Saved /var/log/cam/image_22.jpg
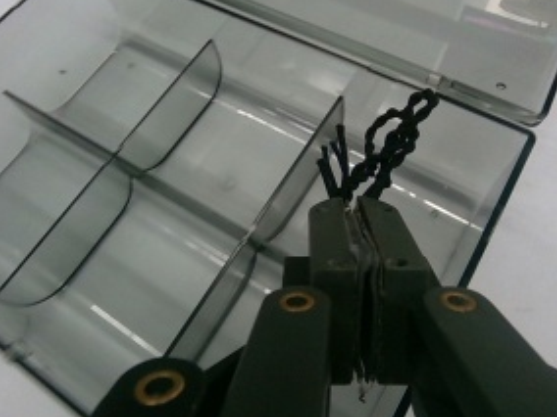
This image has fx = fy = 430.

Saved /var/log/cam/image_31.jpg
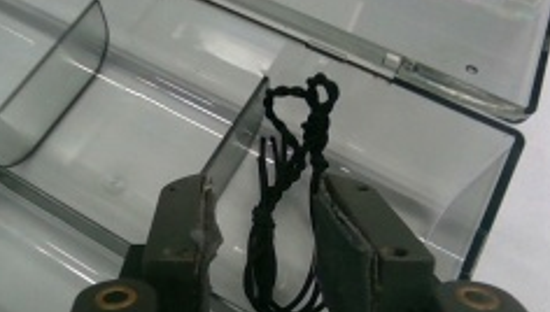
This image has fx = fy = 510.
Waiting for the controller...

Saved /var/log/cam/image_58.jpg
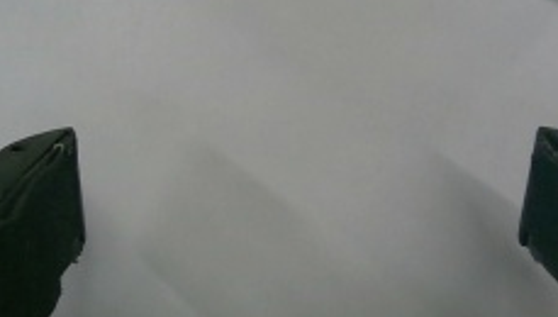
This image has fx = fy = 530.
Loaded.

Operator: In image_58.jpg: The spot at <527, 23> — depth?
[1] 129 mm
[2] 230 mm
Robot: [1] 129 mm
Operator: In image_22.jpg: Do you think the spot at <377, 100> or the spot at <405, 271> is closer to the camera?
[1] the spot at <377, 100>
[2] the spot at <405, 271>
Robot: [2] the spot at <405, 271>
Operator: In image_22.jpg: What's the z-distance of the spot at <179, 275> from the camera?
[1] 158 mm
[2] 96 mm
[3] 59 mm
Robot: [1] 158 mm
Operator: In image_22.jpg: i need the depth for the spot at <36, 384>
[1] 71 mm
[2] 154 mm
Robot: [2] 154 mm
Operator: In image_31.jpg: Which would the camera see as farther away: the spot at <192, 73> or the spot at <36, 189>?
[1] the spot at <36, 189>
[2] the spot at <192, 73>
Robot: [2] the spot at <192, 73>
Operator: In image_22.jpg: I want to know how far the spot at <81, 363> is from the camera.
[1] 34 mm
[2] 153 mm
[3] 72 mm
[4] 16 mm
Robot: [2] 153 mm
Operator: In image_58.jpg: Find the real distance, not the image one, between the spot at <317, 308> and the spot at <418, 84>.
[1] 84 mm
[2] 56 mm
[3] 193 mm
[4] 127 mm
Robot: [2] 56 mm
